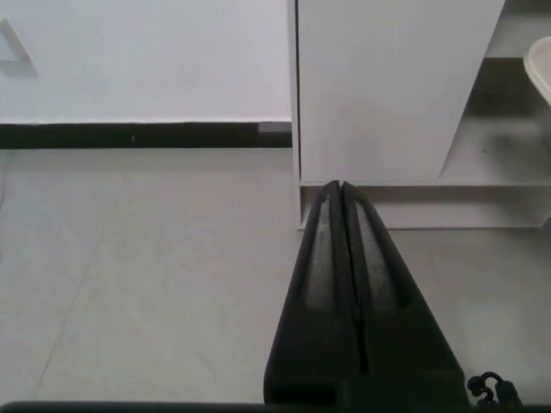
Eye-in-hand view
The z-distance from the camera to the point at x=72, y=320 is 64.1 cm.
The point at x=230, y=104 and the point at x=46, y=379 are 57.8 cm apart.
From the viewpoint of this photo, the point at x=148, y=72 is 75.6 cm away.
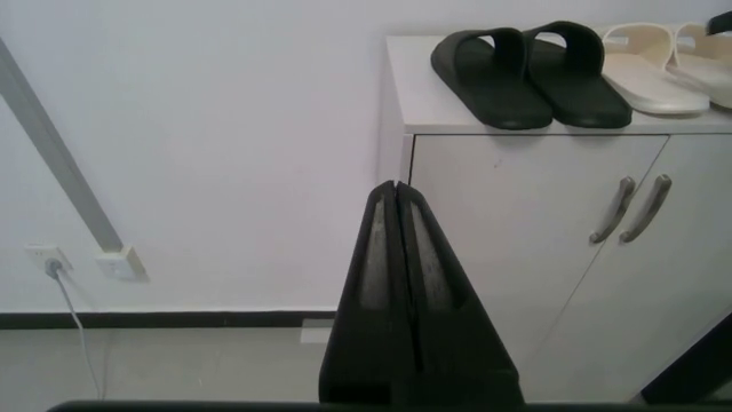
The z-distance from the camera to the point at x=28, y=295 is 85.3 cm.
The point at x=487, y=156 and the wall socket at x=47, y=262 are 90.5 cm apart.
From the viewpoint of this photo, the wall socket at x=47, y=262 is 77.5 cm away.
